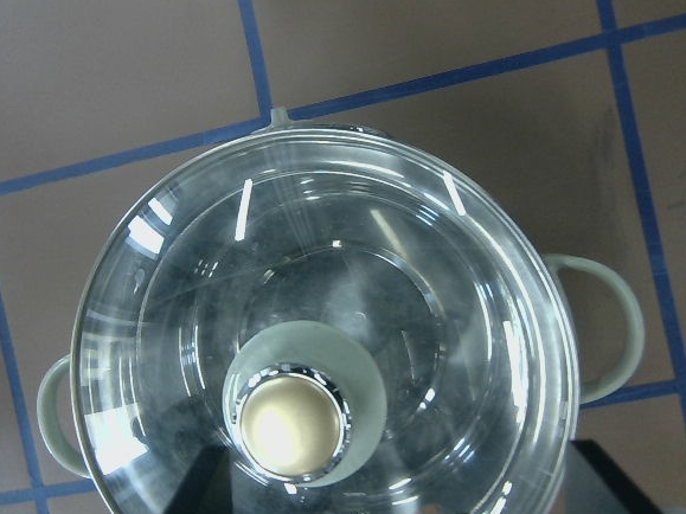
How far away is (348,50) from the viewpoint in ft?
1.270

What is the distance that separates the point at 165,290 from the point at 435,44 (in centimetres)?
24.4

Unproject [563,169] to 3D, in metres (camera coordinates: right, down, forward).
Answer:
(0.150, -0.060, 0.370)

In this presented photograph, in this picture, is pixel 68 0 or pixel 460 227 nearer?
pixel 460 227

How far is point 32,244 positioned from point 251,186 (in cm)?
24.1

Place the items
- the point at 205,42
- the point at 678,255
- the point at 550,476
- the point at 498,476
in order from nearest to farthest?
the point at 550,476
the point at 498,476
the point at 678,255
the point at 205,42

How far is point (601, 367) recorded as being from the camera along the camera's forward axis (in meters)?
0.372

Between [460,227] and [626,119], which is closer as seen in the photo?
[460,227]

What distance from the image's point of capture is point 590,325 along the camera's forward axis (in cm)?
37.2

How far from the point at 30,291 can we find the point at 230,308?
0.664 ft

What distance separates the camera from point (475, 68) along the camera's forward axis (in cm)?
37.5

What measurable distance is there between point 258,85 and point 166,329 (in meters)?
0.191

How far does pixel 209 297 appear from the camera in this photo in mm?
320

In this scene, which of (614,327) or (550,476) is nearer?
(550,476)

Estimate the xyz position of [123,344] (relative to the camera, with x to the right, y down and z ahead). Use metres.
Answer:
(-0.115, 0.046, 0.291)

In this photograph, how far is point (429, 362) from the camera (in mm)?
329

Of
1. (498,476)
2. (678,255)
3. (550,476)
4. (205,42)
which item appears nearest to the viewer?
(550,476)

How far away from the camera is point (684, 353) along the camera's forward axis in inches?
14.31

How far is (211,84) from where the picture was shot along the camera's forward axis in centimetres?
40.2

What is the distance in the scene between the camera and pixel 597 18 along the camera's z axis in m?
0.362

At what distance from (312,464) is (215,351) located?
0.143m

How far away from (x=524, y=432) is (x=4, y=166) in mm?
417

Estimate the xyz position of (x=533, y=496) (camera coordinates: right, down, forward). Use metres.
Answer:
(0.088, 0.111, 0.251)
